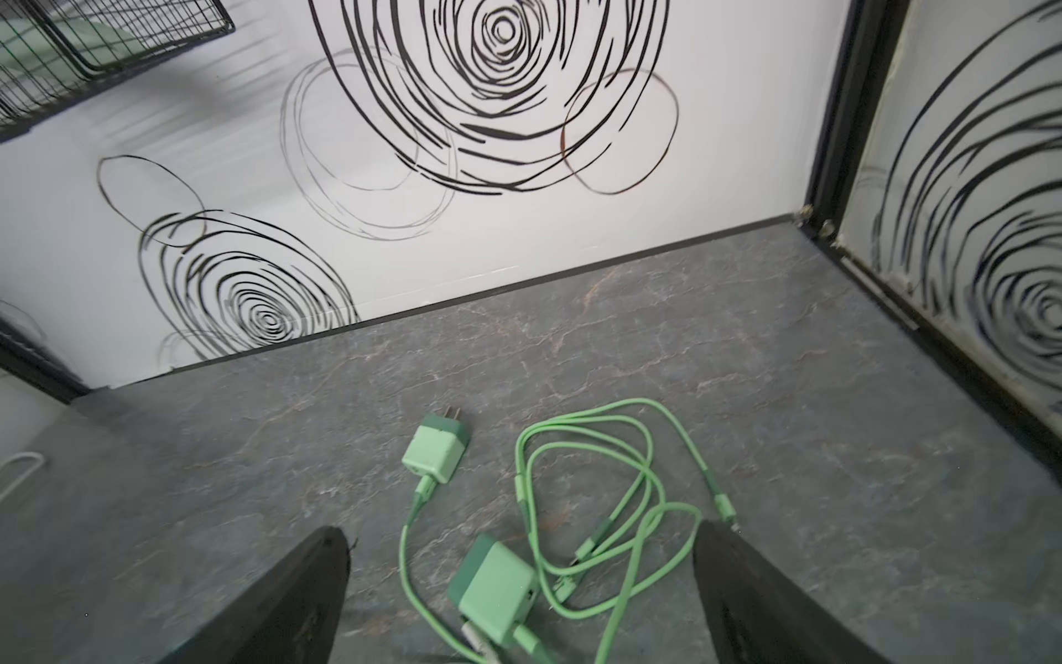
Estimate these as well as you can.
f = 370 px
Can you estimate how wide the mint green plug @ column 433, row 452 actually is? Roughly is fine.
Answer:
5 cm
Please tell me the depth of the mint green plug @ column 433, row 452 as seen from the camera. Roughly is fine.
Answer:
31 cm
